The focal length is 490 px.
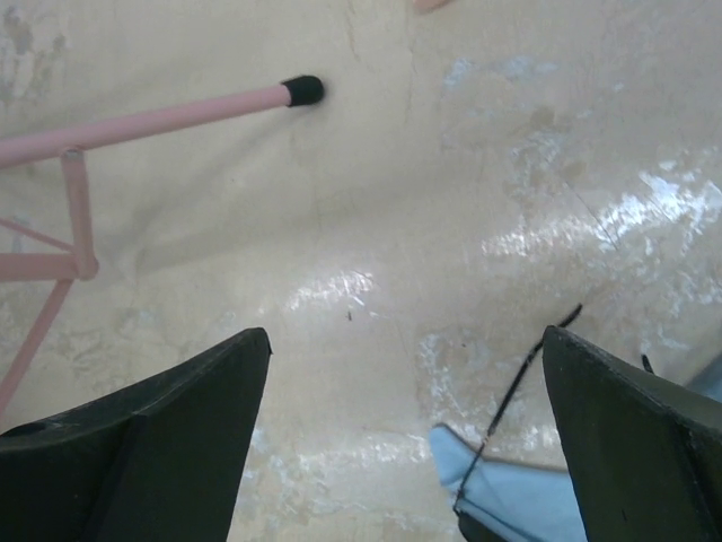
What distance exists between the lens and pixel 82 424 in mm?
80

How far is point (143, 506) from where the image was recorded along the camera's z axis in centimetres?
8.3

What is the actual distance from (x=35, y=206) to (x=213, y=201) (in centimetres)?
20.1

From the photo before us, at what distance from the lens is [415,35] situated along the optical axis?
1.042 ft

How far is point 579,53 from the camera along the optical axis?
27.6 centimetres

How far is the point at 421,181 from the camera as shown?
0.32 m

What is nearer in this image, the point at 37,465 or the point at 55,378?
the point at 37,465

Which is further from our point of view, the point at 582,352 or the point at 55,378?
the point at 55,378

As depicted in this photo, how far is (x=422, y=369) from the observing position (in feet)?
1.05

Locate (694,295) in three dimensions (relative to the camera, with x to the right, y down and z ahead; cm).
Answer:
(18.5, 1.3, 25.4)

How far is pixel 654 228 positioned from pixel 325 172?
8.39 inches

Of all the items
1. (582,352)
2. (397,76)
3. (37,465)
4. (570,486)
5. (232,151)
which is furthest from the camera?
(232,151)

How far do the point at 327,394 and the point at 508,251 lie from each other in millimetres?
162

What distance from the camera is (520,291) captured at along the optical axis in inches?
11.57

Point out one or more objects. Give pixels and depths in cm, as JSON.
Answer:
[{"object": "cloth", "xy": [505, 491], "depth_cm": 29.3}]

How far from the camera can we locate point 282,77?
14.16 inches

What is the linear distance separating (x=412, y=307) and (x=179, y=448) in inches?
9.39

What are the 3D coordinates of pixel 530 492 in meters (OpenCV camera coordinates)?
(0.104, 0.135, 0.288)
